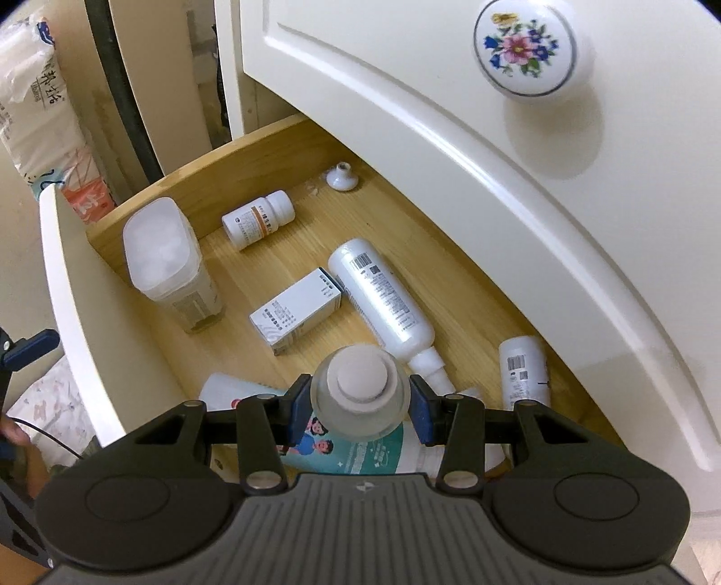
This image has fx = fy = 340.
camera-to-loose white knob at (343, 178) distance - 299 mm
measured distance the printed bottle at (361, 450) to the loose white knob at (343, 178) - 237 mm
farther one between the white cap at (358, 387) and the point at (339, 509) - The white cap at (358, 387)
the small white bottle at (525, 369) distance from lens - 218 mm
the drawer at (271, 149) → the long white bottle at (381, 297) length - 150 mm
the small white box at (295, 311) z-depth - 226 mm
